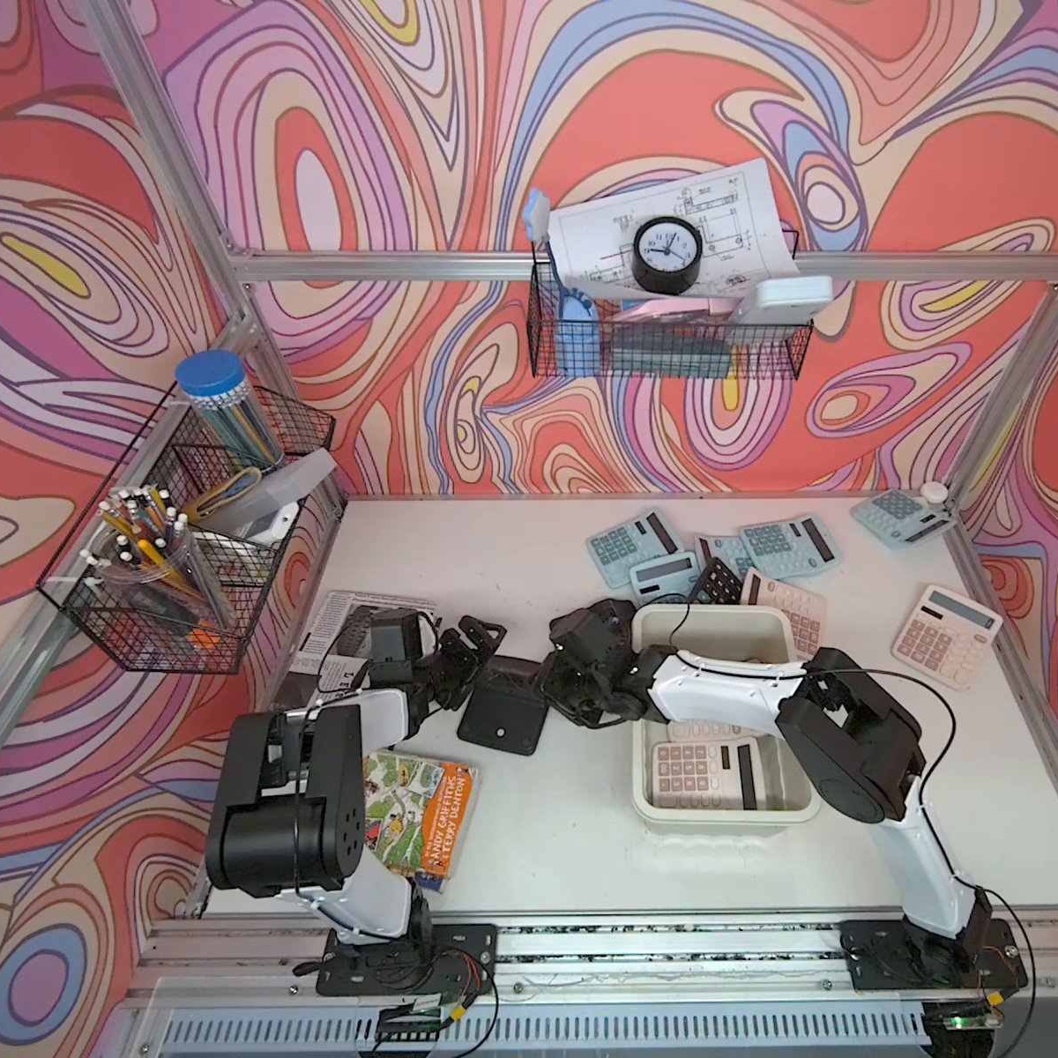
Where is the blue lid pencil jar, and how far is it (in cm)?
(216, 379), 70.1 cm
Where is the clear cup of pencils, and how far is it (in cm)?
(143, 542), 57.0 cm
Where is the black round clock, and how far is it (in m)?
(668, 249), 0.800 m
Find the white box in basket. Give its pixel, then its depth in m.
(800, 296), 0.718 m
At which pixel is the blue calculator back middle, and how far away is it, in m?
(779, 547), 1.114 m
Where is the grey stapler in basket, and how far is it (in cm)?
(268, 511), 73.3 cm
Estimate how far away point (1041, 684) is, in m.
1.028
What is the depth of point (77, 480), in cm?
66.5
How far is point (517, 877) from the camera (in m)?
0.812
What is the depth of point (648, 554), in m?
1.110
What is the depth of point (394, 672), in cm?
75.6
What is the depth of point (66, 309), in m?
0.653
